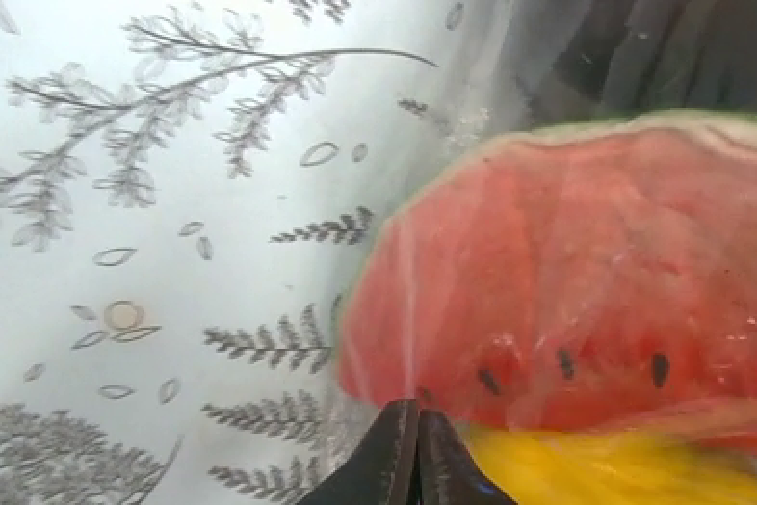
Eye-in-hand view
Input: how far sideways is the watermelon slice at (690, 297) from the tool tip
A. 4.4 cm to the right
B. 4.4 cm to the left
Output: A. 4.4 cm to the right
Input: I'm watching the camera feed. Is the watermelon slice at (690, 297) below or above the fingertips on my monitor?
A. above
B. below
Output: A. above
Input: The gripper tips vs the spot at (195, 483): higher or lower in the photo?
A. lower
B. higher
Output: B. higher
